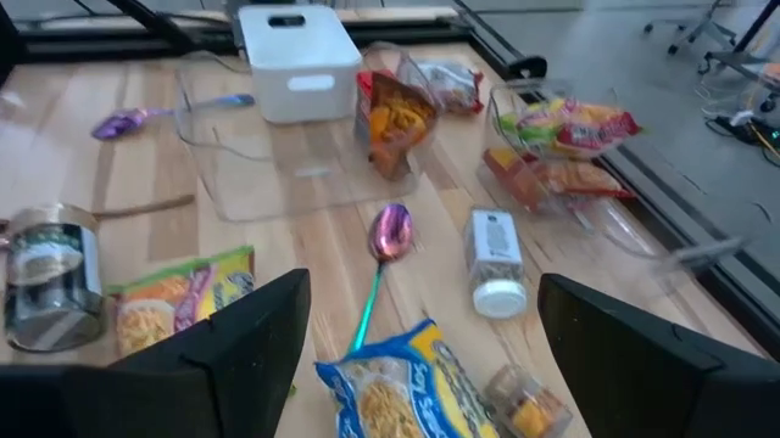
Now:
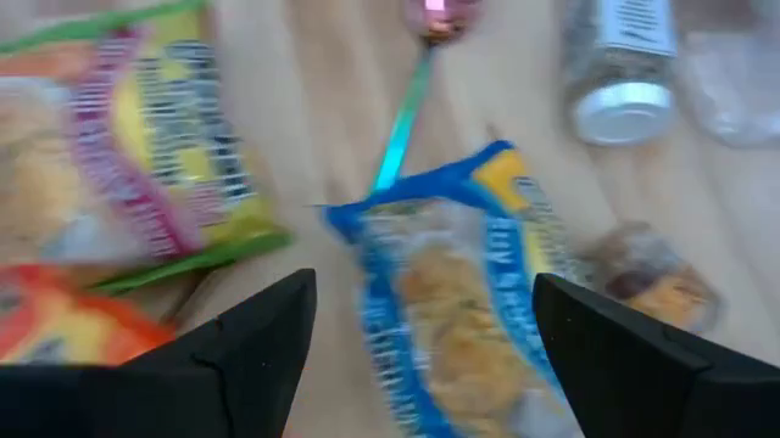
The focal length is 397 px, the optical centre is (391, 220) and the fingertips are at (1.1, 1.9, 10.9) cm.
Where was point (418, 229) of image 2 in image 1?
[369, 373]
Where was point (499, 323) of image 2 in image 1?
[421, 431]
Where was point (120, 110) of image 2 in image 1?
[201, 314]
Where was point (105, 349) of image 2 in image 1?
out of view
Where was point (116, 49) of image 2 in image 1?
[199, 280]
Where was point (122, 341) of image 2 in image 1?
out of view
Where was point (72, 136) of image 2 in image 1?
[174, 331]
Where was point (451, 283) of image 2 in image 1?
[390, 405]
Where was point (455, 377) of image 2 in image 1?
out of view
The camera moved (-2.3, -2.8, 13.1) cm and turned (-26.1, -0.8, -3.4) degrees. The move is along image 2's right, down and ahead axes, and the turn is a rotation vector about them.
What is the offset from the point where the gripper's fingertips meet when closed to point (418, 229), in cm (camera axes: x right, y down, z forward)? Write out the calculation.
In image 1: (369, 373)
Lens distortion: small
Corrected for the turn = (369, 373) rotated by (26.1, 0.8, 3.4) degrees = (373, 184)
Parallax in x = 373 − 418 = -45 px
Pixels from centre = 373 − 391 = -18 px
Depth = (focal length × move right − pixels from centre × move ahead) / parallax = (397 × (-2.3) − (-18) × 13.1) / (-45) = (-913.1 − (-235.8)) / (-45) = -677.3 / (-45) = 15.1 cm
Right of the camera = (x − centre x) × depth / focal length = (418 − 391) × 15.1 / 397 = 1.0 cm
Down from the camera = (y − centre y) × depth / focal length = (229 − 220) × 15.1 / 397 = 0.3 cm
Offset = (right, down, depth) − fingertips = (1.0, 0.3, 15.1) − (1.1, 1.9, 10.9) = (-0.1, -1.6, 4.2) cm
Between the fingers? no
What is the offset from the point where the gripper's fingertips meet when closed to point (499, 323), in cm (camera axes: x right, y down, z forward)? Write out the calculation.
In image 1: (421, 431)
Lens distortion: small
Corrected for the turn = (421, 431) rotated by (26.1, 0.8, 3.4) degrees = (417, 235)
Parallax in y = 235 − 323 = -88 px
Pixels from centre = 235 − 220 = 15 px
Depth = (focal length × move down − pixels from centre × move ahead) / parallax = (397 × (-2.8) − 15 × 13.1) / (-88) = (-1111.6 − 196.5) / (-88) = -1308.1 / (-88) = 14.9 cm
Right of the camera = (x − centre x) × depth / focal length = (499 − 391) × 14.9 / 397 = 4.1 cm
Down from the camera = (y − centre y) × depth / focal length = (323 − 220) × 14.9 / 397 = 3.9 cm
Offset = (right, down, depth) − fingertips = (4.1, 3.9, 14.9) − (1.1, 1.9, 10.9) = (3.0, 2.0, 4.0) cm
Between the fingers? no
